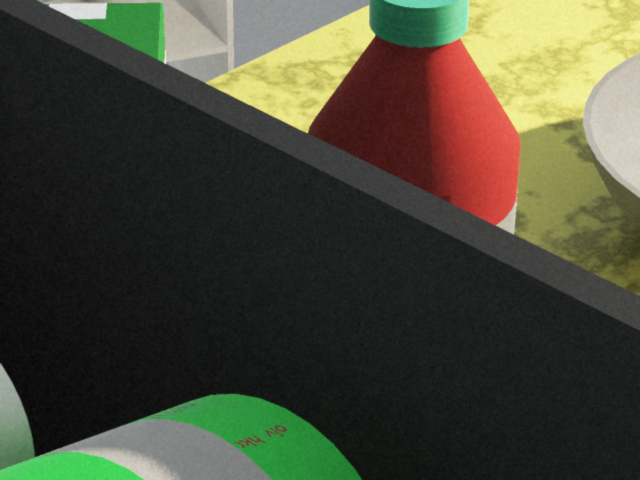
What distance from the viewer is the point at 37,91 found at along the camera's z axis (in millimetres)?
488

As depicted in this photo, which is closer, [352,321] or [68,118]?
[352,321]

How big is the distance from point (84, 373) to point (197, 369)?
0.051 m

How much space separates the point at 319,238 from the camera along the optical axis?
43.4 cm

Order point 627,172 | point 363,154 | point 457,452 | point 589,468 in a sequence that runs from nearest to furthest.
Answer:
point 589,468 < point 457,452 < point 363,154 < point 627,172

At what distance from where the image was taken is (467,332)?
41.3 cm

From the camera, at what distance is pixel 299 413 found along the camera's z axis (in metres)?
0.467

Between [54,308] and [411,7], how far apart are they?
0.462 feet

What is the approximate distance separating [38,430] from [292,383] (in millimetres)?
122

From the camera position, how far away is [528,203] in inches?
32.23

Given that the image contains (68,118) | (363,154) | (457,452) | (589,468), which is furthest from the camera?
(363,154)

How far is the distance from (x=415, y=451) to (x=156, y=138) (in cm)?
9.5

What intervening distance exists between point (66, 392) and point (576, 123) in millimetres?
391

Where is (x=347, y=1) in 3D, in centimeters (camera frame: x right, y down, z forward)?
(4.0, -34.9, 289.2)

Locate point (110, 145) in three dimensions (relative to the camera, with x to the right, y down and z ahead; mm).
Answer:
(-50, -23, 476)

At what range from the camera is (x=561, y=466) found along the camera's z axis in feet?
1.344

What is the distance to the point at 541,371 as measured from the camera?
0.402 meters

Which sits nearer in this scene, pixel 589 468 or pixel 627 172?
pixel 589 468

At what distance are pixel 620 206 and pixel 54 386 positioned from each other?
29.0 centimetres

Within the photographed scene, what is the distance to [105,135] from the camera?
0.475 m

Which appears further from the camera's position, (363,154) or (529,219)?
(529,219)

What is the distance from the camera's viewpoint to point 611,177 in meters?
0.744

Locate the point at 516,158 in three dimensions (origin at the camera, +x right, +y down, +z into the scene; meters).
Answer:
(0.061, -0.025, 0.612)
